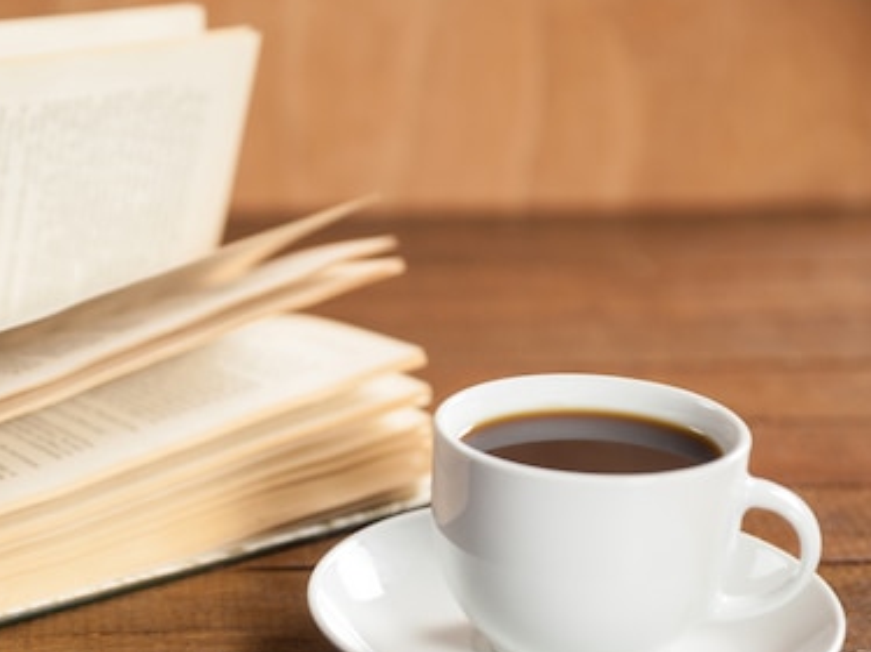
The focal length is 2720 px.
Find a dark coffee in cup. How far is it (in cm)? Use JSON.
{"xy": [592, 441], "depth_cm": 75.6}
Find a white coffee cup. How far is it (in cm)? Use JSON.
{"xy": [602, 532], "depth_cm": 70.7}
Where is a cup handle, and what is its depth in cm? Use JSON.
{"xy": [806, 550], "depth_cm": 73.8}
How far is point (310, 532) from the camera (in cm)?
86.7
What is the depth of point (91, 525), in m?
0.826
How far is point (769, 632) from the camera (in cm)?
75.2
